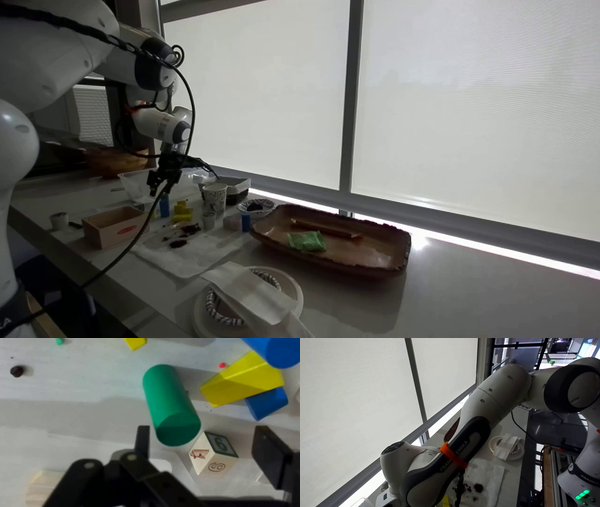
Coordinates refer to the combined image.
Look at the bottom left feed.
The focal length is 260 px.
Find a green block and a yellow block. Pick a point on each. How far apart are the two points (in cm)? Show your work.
Green block: at (172, 405), depth ~ 15.6 cm
Yellow block: at (242, 378), depth ~ 20.2 cm
Difference in the image plane ~ 6.2 cm
Depth difference = 20.2 - 15.6 = 4.6 cm
Straight-line distance = sqrt(difference in the image plane**2 + depth difference**2) = sqrt(6.2**2 + 4.6**2) = 7.7 cm
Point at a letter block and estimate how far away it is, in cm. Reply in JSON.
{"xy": [213, 455], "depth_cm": 22.6}
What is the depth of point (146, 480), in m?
0.097
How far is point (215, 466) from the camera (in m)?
0.235
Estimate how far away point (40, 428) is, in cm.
21.0
